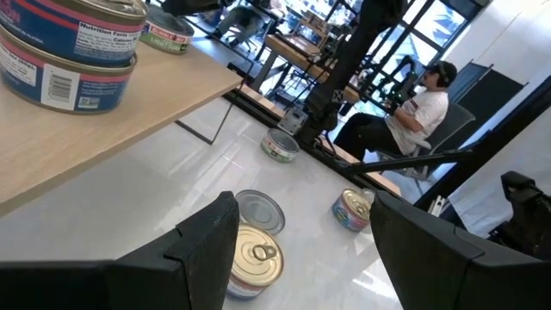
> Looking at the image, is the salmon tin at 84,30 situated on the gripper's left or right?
Should be left.
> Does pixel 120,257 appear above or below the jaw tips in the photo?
In the photo, pixel 120,257 is below the jaw tips.
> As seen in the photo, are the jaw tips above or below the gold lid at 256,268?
The jaw tips appear above the gold lid at 256,268 in the photo.
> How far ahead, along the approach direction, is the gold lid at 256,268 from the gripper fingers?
That'd be 16.5 centimeters.
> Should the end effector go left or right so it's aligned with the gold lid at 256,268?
For the gold lid at 256,268, it's left.
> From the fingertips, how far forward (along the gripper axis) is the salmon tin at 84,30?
Approximately 9.5 centimeters.
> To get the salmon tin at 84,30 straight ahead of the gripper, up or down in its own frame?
Shift up.
